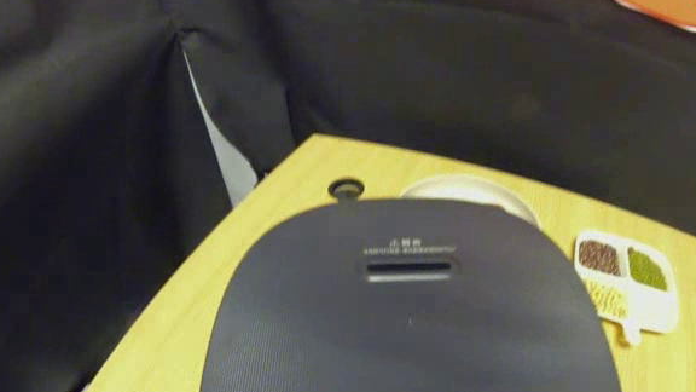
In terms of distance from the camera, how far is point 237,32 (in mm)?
801

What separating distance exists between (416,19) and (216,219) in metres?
0.899

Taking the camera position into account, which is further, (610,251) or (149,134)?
(149,134)

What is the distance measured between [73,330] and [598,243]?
43.53 inches

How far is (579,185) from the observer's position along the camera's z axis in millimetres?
582

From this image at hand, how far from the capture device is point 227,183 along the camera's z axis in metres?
1.191

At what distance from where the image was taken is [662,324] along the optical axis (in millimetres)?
321

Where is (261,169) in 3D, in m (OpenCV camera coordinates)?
(-0.260, -0.097, 1.155)

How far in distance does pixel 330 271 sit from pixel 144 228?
0.887 metres

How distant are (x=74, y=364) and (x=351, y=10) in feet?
3.576

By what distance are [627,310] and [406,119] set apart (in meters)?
0.514

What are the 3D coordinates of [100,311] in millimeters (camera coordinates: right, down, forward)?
(-648, 288, 812)

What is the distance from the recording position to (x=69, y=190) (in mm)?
679

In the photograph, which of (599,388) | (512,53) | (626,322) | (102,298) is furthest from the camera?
(102,298)

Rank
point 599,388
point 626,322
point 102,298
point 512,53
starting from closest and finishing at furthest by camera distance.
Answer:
1. point 599,388
2. point 626,322
3. point 512,53
4. point 102,298

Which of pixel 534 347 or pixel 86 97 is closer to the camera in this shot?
pixel 534 347

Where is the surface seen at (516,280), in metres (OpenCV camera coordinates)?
(0.088, 0.046, 0.182)

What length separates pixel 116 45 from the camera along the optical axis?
2.238 feet

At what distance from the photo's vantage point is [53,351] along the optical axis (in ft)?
2.201

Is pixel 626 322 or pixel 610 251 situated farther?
pixel 610 251

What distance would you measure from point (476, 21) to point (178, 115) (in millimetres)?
737

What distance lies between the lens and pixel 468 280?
184 mm

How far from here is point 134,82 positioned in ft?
2.497
